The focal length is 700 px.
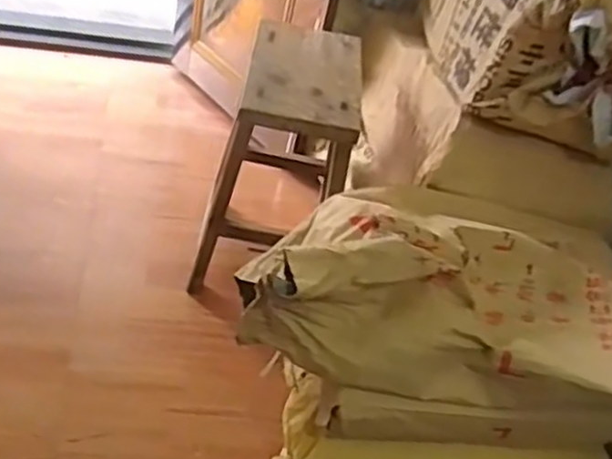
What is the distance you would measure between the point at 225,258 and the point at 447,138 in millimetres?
610

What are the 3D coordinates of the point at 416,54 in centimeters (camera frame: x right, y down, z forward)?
(24.3, -39.0, 176.9)

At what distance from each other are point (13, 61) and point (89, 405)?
1566mm

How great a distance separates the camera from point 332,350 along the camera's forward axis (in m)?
1.097

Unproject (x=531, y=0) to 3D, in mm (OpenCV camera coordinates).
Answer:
(374, -377, 1350)

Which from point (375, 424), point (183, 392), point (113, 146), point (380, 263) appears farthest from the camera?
point (113, 146)

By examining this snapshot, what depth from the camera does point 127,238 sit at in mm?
1776

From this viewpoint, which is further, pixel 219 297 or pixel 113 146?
pixel 113 146

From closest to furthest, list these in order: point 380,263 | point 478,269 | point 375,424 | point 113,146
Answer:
point 380,263
point 375,424
point 478,269
point 113,146

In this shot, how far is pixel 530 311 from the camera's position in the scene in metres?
1.298

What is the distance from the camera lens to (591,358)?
1185mm

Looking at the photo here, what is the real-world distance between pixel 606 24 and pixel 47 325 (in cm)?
123.7

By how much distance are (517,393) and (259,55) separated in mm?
863

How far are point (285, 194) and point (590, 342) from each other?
1199 millimetres

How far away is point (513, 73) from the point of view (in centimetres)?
138.0

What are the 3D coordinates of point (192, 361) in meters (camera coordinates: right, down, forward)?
(-0.267, 0.309, 1.589)

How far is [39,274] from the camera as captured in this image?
163.4cm

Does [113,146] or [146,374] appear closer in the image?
[146,374]

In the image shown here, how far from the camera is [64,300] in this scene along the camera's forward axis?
63.44 inches

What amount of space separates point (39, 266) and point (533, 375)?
114.1 cm

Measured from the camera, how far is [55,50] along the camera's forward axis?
257.1 centimetres

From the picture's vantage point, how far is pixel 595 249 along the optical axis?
148.9cm

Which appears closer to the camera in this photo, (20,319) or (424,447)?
(424,447)
